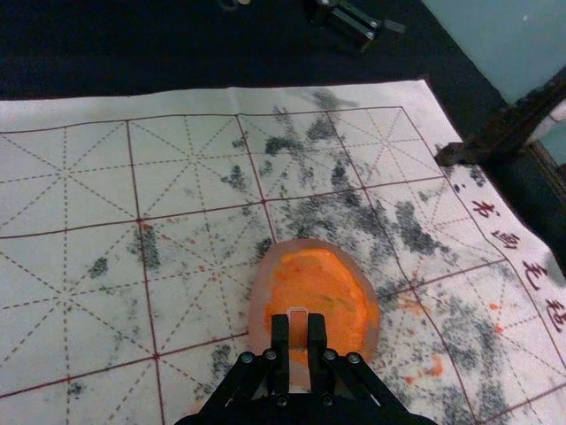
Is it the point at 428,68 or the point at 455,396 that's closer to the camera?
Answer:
point at 455,396
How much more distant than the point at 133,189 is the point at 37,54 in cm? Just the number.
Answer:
4.8
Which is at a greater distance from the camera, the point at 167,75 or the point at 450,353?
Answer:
point at 167,75
